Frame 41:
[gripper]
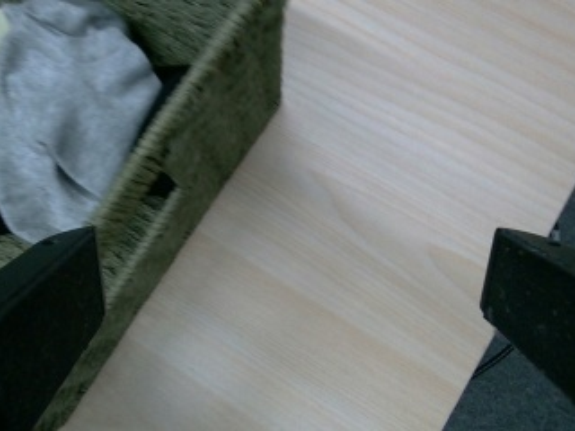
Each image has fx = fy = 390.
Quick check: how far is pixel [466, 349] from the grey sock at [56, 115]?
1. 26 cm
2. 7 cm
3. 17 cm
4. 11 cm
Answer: 1. 26 cm
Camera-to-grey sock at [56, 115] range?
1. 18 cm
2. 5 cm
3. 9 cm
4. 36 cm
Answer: 1. 18 cm
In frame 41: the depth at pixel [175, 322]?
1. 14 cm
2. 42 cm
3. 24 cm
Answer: 3. 24 cm
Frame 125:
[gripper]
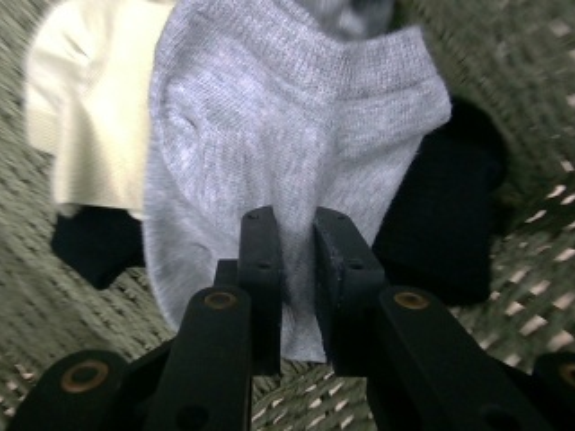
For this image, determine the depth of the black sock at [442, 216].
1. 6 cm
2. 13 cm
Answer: 2. 13 cm
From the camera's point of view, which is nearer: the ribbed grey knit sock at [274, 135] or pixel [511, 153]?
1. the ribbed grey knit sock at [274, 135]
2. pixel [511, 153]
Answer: 1. the ribbed grey knit sock at [274, 135]
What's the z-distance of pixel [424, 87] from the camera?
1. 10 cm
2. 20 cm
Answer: 1. 10 cm
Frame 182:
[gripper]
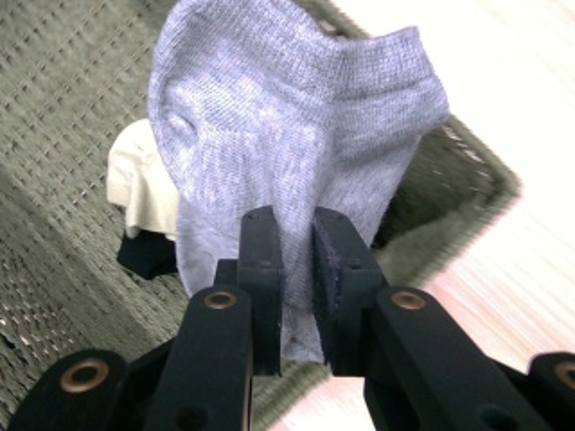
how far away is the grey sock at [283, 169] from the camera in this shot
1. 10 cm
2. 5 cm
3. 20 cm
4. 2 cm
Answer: 1. 10 cm
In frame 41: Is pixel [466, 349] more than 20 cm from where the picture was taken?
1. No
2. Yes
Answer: 2. Yes
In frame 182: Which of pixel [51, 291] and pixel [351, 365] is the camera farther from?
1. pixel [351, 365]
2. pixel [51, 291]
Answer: 2. pixel [51, 291]
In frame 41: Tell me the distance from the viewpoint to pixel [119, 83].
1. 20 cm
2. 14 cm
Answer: 1. 20 cm
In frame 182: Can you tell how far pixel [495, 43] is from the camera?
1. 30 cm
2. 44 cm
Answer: 1. 30 cm
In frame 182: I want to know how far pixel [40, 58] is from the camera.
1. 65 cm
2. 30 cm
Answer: 2. 30 cm
